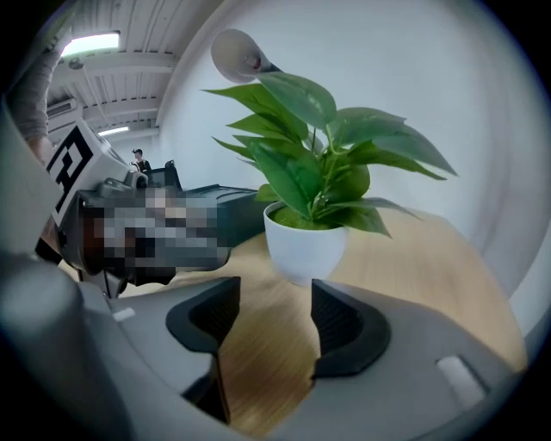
Of the spot at [285, 153] and the spot at [222, 206], the lower depth value goes to the spot at [285, 153].
Between the spot at [387, 175] and the spot at [243, 286], the one that lies farther from the camera is the spot at [387, 175].
Weighing the spot at [234, 266] against the spot at [191, 176] for camera distance, the nearer is the spot at [234, 266].
